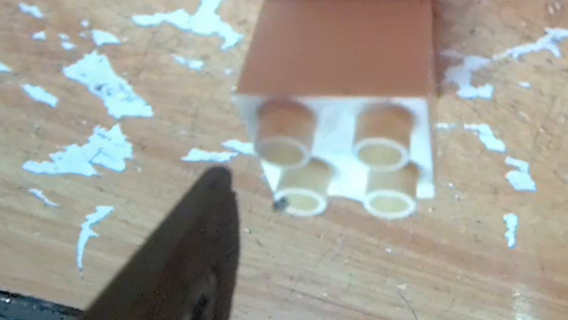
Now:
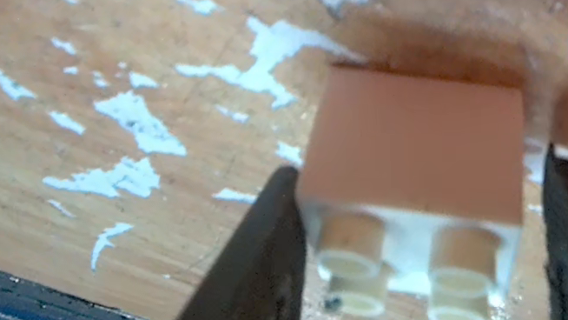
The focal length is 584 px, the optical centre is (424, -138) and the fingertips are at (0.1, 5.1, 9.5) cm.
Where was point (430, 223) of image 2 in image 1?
[351, 106]
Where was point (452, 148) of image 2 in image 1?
[367, 43]
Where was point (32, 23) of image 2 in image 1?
out of view
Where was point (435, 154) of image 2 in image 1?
[352, 49]
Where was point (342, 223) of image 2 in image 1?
[276, 114]
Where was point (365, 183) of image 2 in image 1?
[294, 81]
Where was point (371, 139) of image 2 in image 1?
[300, 48]
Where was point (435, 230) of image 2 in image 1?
[356, 112]
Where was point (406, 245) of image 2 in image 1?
[334, 133]
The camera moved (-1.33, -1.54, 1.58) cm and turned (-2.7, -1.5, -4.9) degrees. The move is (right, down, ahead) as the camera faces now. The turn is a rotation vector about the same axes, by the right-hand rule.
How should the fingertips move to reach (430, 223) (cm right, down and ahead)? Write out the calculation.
In image 1: (351, 106)
Lens distortion: small
With the camera's turn undone = (351, 106) rotated by (2.7, 1.5, 4.9) degrees = (349, 67)
Parallax in y = 67 − 223 = -156 px
Pixels from centre = 67 − (-138) = 205 px
Depth = (focal length × move down − pixels from centre × move ahead) ÷ parallax = (584 × (-1.54) − 205 × 1.58) ÷ (-156) = (-899.36 − 323.9) ÷ (-156) = -1223.26 ÷ (-156) = 7.8 cm
Right of the camera ≈ 0.1 cm
Down from the camera ≈ 4.5 cm
Offset = (right, down, depth) − fingertips = (0.1, 4.5, 7.8) − (0.1, 5.1, 9.5) = (0.0, -0.6, -1.7) cm
Between the fingers? maybe
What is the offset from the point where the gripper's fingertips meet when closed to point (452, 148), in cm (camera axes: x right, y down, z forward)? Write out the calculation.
In image 1: (367, 43)
Lens distortion: small
With the camera's turn undone = (367, 43) rotated by (2.7, 1.5, 4.9) degrees = (369, 8)
Parallax in y = 8 − 148 = -140 px
Pixels from centre = 8 − (-138) = 146 px
Depth = (focal length × move down − pixels from centre × move ahead) ÷ parallax = (584 × (-1.54) − 146 × 1.58) ÷ (-140) = (-899.36 − 230.68) ÷ (-140) = -1130.04 ÷ (-140) = 8.1 cm
Right of the camera ≈ 0.4 cm
Down from the camera ≈ 3.7 cm
Offset = (right, down, depth) − fingertips = (0.4, 3.7, 8.1) − (0.1, 5.1, 9.5) = (0.3, -1.4, -1.4) cm
Between the fingers? no
